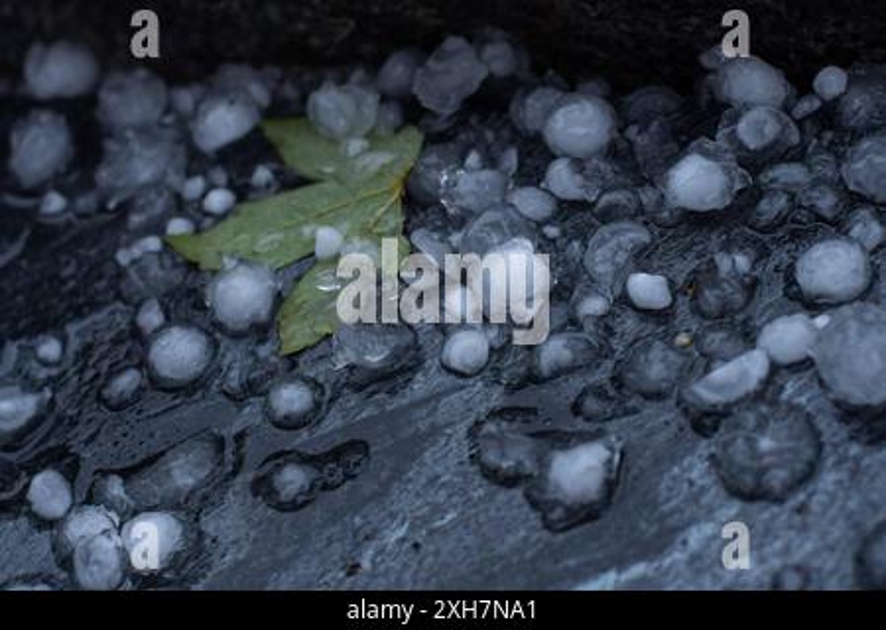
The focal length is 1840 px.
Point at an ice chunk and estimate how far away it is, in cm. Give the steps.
Position in the image: (766, 451)
Endpoints: (715, 467), (818, 436)
Size in the image = sqrt((818 - 715)^2 + (467 - 436)^2) = 108 px
Real size ≈ 1.4 cm
Depth = focal length * real size / size in the image = 1840 * 1.4 / 108 = 23.9 cm
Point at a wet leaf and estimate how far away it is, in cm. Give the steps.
Position in the image: (310, 207)
Endpoints: (219, 268), (404, 128)
Size in the image = sqrt((404 - 219)^2 + (268 - 128)^2) = 232 px
Real size ≈ 3.7 cm
Depth = focal length * real size / size in the image = 1840 * 3.7 / 232 = 29.3 cm
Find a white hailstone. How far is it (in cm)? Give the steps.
Position in the image: (703, 180)
Endpoints: (664, 189), (745, 172)
Size in the image = sqrt((745 - 664)^2 + (189 - 172)^2) = 83 px
Real size ≈ 1.2 cm
Depth = focal length * real size / size in the image = 1840 * 1.2 / 83 = 26.6 cm
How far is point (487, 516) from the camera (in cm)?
25.4
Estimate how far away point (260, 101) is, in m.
0.31
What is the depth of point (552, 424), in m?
0.26
